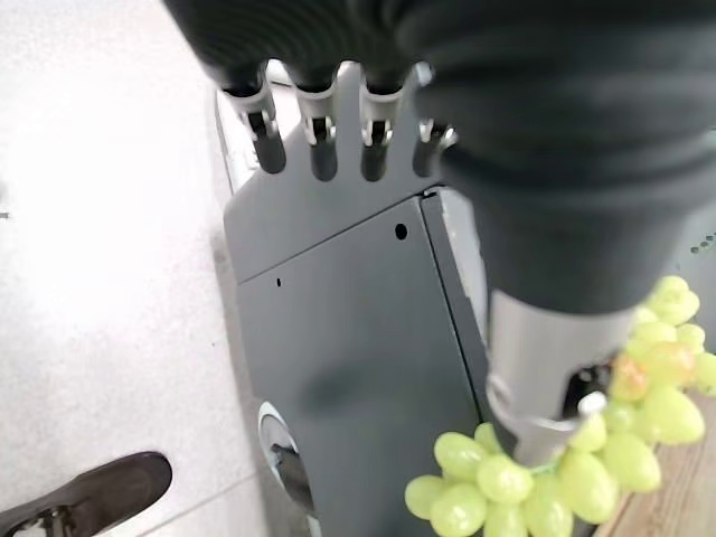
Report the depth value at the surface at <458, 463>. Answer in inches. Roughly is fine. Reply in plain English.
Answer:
7 inches or so.
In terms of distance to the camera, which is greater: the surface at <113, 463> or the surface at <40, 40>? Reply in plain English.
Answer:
The surface at <40, 40>, by depth.
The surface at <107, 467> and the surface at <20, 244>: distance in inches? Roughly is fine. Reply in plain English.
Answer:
Close to 12 inches.
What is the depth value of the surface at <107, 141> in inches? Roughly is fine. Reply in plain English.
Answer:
About 20 inches from the camera.
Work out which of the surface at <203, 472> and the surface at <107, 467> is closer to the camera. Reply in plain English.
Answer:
The surface at <107, 467> is nearer.
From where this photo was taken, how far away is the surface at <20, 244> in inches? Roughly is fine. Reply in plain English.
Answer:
Its depth is about 17 inches.
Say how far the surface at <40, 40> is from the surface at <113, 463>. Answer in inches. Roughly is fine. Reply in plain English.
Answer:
approx 23 inches
